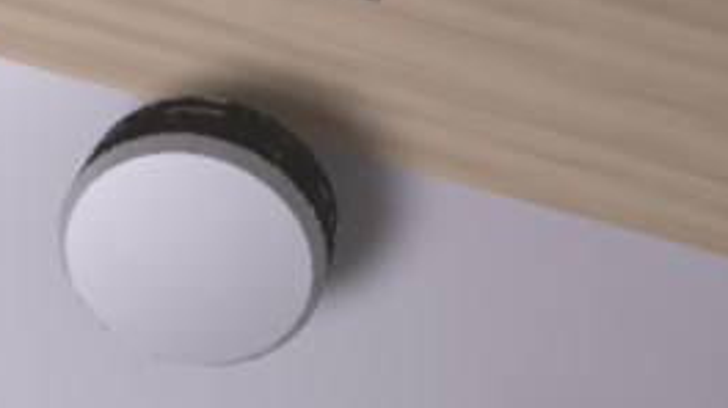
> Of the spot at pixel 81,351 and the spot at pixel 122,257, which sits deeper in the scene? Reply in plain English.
Of the spot at pixel 81,351 and the spot at pixel 122,257, the one sitting further away is the spot at pixel 81,351.
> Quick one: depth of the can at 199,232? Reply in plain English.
The photo places the can at 199,232 at a depth of 39.7 cm.
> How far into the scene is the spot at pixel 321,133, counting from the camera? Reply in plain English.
In camera coordinates, the spot at pixel 321,133 has a depth of 41.5 cm.
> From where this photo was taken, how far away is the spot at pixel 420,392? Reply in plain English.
Judging by eye, the spot at pixel 420,392 is 46.4 cm from the camera.
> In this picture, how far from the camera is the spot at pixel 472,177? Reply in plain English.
The distance from the camera to the spot at pixel 472,177 is 41.7 cm.
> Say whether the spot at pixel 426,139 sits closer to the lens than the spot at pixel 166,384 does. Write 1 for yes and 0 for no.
1
